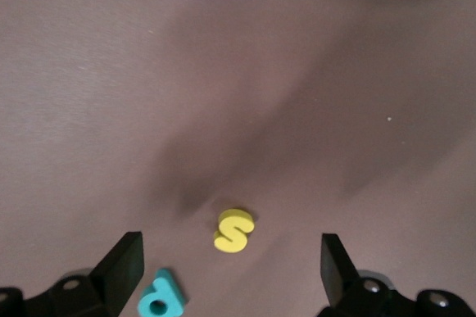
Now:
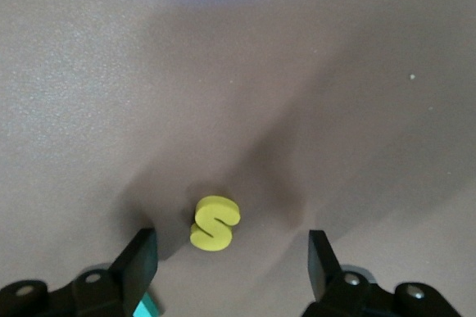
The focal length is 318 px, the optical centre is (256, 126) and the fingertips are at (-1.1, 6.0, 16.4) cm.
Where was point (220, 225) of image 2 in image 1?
[238, 232]
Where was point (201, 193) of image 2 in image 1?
[223, 206]
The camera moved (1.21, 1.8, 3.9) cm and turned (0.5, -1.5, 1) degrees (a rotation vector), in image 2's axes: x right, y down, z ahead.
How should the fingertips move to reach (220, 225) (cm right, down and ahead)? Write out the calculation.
Same point in image 1: (238, 232)
Lens distortion: small
Without the rotation = (238, 232) rotated by (-0.5, 1.5, -1) degrees = (248, 235)
Shift in x = 248 - 220 = 28 px
Pixels from centre = 248 - 256 = -8 px
Depth = (focal length * move right - pixels from centre * move ahead) / shift = (318 * 1.21 - (-8) * 3.9) / 28 = (384.78 - (-31.2)) / 28 = 415.98 / 28 = 14.9 cm
Right of the camera = (x - centre x) * depth / focal length = (220 - 256) * 14.9 / 318 = -1.7 cm
Down from the camera = (y - centre y) * depth / focal length = (225 - 126) * 14.9 / 318 = 4.6 cm
Offset = (right, down, depth) - fingertips = (-1.7, 4.6, 14.9) - (-1.1, 6.0, 16.4) = (-0.6, -1.4, -1.5) cm
Is that point where the fingertips would close? maybe
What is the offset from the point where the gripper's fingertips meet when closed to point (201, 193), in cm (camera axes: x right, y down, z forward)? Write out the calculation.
Same point in image 1: (223, 206)
Lens distortion: small
Without the rotation = (223, 206) rotated by (-0.5, 1.5, -1) degrees = (233, 209)
Shift in x = 233 - 201 = 32 px
Pixels from centre = 233 - 256 = -23 px
Depth = (focal length * move right - pixels from centre * move ahead) / shift = (318 * 1.21 - (-23) * 3.9) / 32 = (384.78 - (-89.7)) / 32 = 474.48 / 32 = 14.8 cm
Right of the camera = (x - centre x) * depth / focal length = (201 - 256) * 14.8 / 318 = -2.6 cm
Down from the camera = (y - centre y) * depth / focal length = (193 - 126) * 14.8 / 318 = 3.1 cm
Offset = (right, down, depth) - fingertips = (-2.6, 3.1, 14.8) - (-1.1, 6.0, 16.4) = (-1.5, -2.9, -1.6) cm
Is that point where the fingertips would close? no
